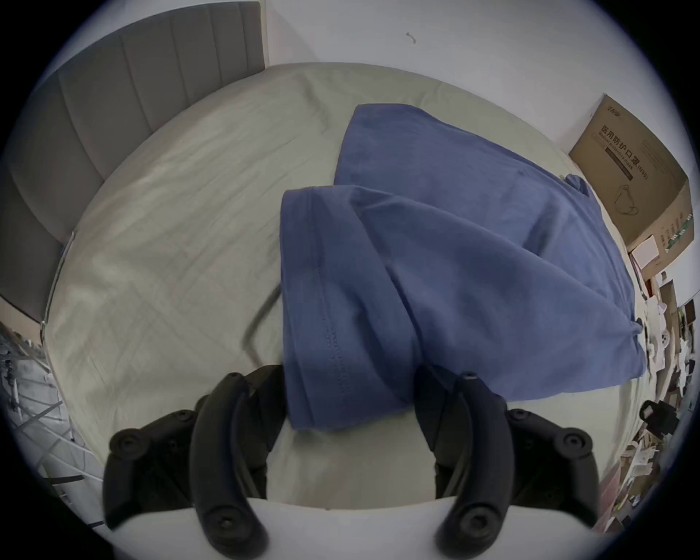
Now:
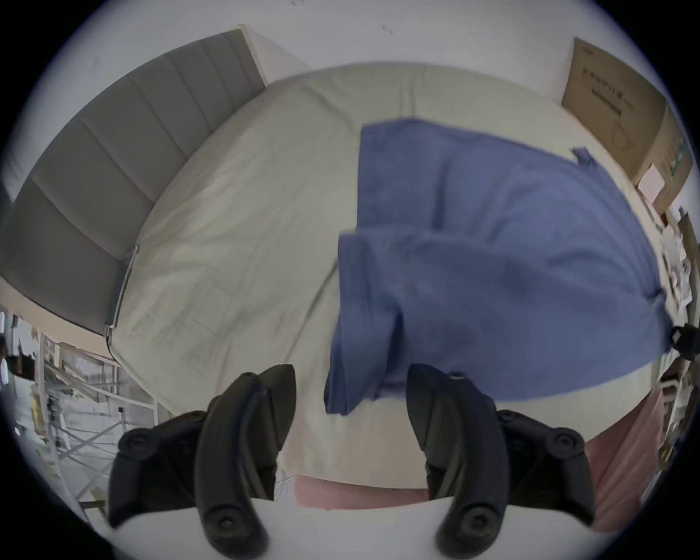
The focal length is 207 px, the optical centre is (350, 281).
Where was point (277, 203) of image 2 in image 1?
[192, 225]
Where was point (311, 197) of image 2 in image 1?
[231, 224]
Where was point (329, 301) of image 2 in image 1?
hidden
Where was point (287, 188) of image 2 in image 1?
[211, 202]
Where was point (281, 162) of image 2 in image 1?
[222, 160]
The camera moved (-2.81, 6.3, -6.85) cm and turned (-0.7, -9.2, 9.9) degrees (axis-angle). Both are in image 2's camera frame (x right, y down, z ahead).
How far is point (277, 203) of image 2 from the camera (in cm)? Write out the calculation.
Match in image 1: (192, 225)
Lens distortion: too large to triangulate
Estimated depth: about 22.1 cm
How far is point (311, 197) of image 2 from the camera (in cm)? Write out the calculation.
Match in image 1: (231, 224)
Lens distortion: too large to triangulate
Estimated depth: about 21.5 cm
